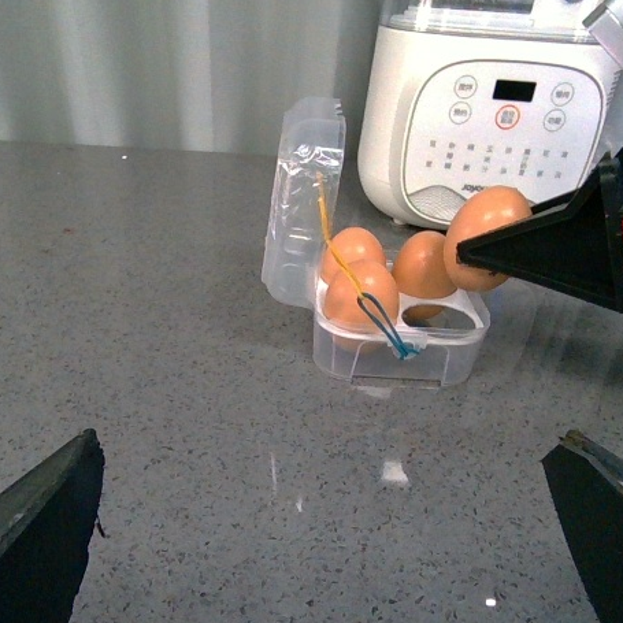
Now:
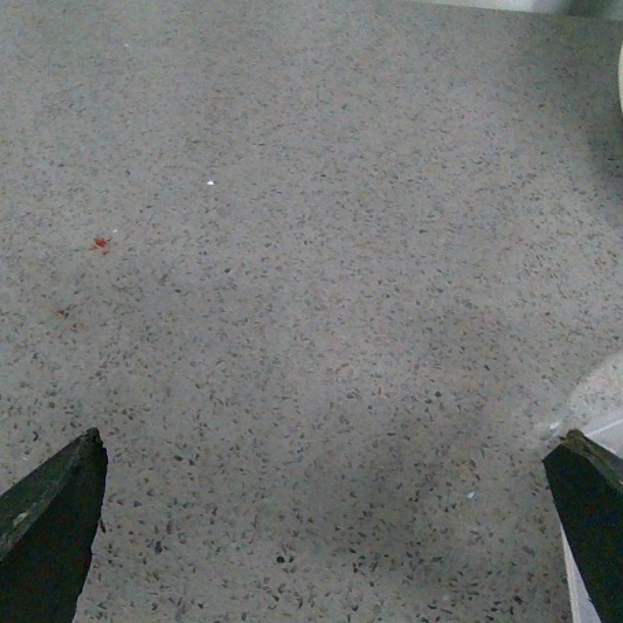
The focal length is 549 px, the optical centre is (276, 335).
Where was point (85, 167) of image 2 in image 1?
[58, 207]
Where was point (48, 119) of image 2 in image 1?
[35, 191]
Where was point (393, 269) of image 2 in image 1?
[233, 237]
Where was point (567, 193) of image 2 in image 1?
[333, 215]
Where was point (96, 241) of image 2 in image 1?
[65, 230]
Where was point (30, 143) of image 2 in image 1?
[24, 199]
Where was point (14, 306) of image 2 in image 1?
[16, 250]
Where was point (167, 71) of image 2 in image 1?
[109, 176]
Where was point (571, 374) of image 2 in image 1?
hidden
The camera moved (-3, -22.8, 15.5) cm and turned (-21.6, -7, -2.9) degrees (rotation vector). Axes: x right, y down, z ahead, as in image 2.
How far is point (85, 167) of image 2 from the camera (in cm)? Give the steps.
Match in image 1: (58, 207)
Lens distortion: small
Corrected for the turn = (58, 207) rotated by (21.6, 7, 2.9) degrees = (114, -45)
Shift in y = -45 − 167 = -212 px
Pixels from centre = -45 − 335 = -380 px
Depth = (focal length × move down − pixels from centre × move ahead) ÷ shift = (549 × (-22.8) − (-380) × 15.5) ÷ (-212) = (-12517.2 − (-5890)) ÷ (-212) = -6627.2 ÷ (-212) = 31.3 cm
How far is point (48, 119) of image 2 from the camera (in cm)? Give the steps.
Match in image 1: (35, 191)
Lens distortion: small
Corrected for the turn = (35, 191) rotated by (21.6, 7, 2.9) degrees = (88, -67)
Shift in y = -67 − 119 = -186 px
Pixels from centre = -67 − 335 = -402 px
Depth = (focal length × move down − pixels from centre × move ahead) ÷ shift = (549 × (-22.8) − (-402) × 15.5) ÷ (-186) = (-12517.2 − (-6231)) ÷ (-186) = -6286.2 ÷ (-186) = 33.8 cm
